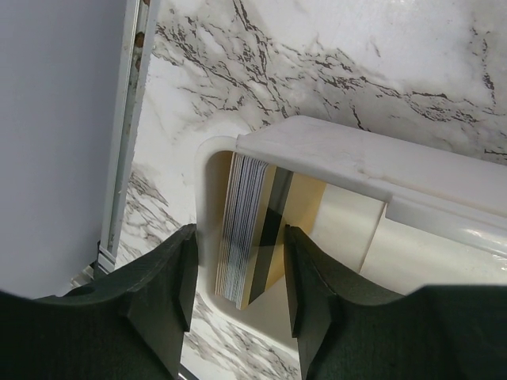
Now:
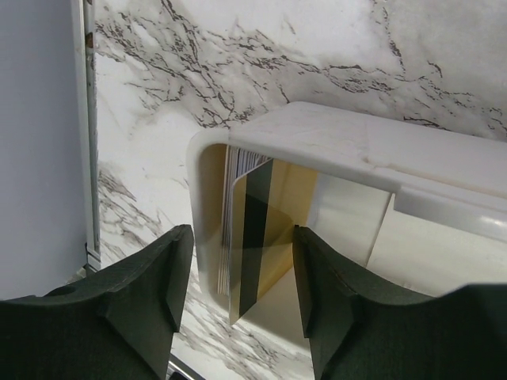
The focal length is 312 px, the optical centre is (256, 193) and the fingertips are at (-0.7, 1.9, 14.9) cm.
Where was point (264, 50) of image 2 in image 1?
[343, 69]
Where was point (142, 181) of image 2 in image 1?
[179, 187]
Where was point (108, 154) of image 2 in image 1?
[145, 157]
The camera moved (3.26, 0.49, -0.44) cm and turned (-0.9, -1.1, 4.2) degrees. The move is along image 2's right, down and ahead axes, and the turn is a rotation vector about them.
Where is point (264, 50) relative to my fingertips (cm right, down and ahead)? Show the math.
Match in image 1: (343, 69)
Lens distortion: small
Without the rotation = (343, 69) rotated by (0.9, 1.1, -4.2) degrees = (340, 56)
Shift in x = 340 - 264 = 76 px
Pixels from centre = 340 - 256 = 84 px
Depth = (focal length * move right - pixels from centre * move ahead) / shift = (312 * 3.26 - 84 * (-0.44)) / 76 = (1017.12 - (-36.96)) / 76 = 1054.08 / 76 = 13.9 cm
Right of the camera = (x - centre x) * depth / focal length = (264 - 256) * 13.9 / 312 = 0.4 cm
Down from the camera = (y - centre y) * depth / focal length = (50 - 193) * 13.9 / 312 = -6.4 cm
Offset = (right, down, depth) - fingertips = (0.4, -6.4, 13.9) - (-0.7, 1.9, 14.9) = (1.1, -8.3, -1.0) cm
If I closed now, would that point be between the fingertips? no
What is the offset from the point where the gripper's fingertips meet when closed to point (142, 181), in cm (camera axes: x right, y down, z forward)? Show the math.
Match in image 1: (179, 187)
Lens distortion: small
Without the rotation = (179, 187) rotated by (0.9, 1.1, -4.2) degrees = (185, 188)
Shift in x = 185 - 142 = 43 px
Pixels from centre = 185 - 256 = -71 px
Depth = (focal length * move right - pixels from centre * move ahead) / shift = (312 * 3.26 - (-71) * (-0.44)) / 43 = (1017.12 - 31.24) / 43 = 985.88 / 43 = 22.9 cm
Right of the camera = (x - centre x) * depth / focal length = (142 - 256) * 22.9 / 312 = -8.4 cm
Down from the camera = (y - centre y) * depth / focal length = (181 - 193) * 22.9 / 312 = -0.9 cm
Offset = (right, down, depth) - fingertips = (-8.4, -0.9, 22.9) - (-0.7, 1.9, 14.9) = (-7.7, -2.8, 8.0) cm
If I closed now, would that point be between the fingertips? no
